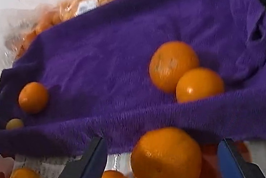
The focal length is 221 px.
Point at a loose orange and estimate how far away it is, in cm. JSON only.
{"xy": [166, 160], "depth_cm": 11.4}
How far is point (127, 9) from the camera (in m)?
0.298
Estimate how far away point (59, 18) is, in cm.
40.2
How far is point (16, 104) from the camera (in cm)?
25.9
